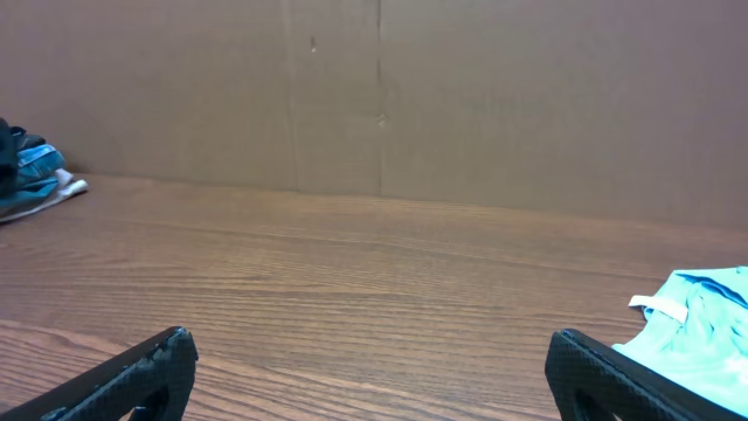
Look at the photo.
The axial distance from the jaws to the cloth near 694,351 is 7.0 in.
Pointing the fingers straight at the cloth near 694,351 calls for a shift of 11.1 in to the right and 7.0 in down.
